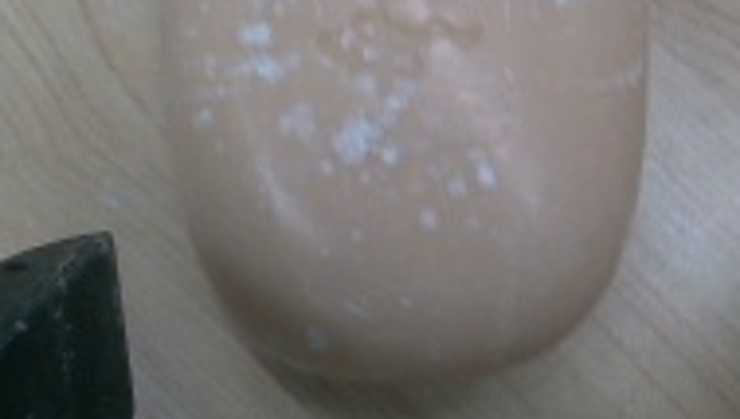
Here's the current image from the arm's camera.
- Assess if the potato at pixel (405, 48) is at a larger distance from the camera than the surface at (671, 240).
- No
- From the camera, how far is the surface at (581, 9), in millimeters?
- About 91 mm
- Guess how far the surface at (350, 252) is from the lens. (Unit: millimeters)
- About 91 mm
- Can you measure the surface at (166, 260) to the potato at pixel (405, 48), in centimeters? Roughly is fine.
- About 5 cm
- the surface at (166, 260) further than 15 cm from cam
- No
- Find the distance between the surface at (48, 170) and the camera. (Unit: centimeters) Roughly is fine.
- About 12 cm
